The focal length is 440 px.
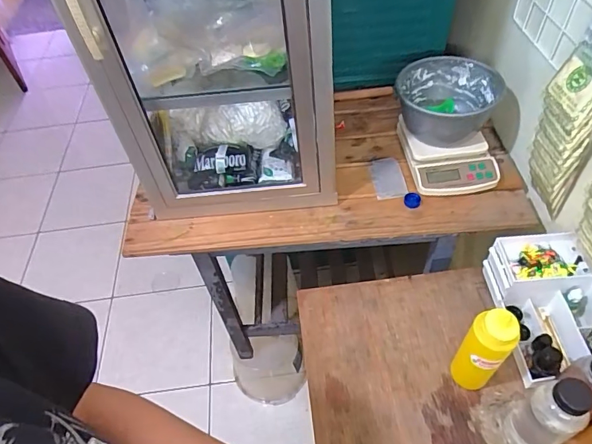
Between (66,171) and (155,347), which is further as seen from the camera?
(66,171)

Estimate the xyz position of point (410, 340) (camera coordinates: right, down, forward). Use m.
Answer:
(0.201, 0.209, 0.770)

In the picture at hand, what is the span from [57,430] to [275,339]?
108.7cm

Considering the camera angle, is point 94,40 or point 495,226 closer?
point 94,40

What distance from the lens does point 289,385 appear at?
4.760ft

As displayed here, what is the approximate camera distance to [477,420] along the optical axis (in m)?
0.678

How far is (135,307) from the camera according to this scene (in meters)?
1.728

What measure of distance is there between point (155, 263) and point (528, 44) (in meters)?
1.451

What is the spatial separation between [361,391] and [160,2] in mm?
782

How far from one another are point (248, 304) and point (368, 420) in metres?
0.987

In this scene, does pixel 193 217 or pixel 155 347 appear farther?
pixel 155 347

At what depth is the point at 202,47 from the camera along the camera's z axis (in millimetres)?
745

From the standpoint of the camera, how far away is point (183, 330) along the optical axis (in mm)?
1622

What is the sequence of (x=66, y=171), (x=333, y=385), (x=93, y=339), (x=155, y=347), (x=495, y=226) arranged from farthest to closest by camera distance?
(x=66, y=171), (x=155, y=347), (x=495, y=226), (x=333, y=385), (x=93, y=339)

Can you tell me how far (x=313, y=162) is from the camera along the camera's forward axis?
2.715 ft

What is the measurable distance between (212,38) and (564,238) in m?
0.700

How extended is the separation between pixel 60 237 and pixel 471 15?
6.411 ft

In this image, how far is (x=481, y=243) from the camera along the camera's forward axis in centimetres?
113.7

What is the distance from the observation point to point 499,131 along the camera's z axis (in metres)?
0.952

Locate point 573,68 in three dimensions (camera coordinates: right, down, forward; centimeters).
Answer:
(41.1, -22.7, 64.3)

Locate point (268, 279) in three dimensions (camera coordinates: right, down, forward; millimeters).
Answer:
(-81, 169, 1286)

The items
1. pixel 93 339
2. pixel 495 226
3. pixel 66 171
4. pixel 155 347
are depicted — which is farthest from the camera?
pixel 66 171

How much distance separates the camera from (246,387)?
4.822 ft
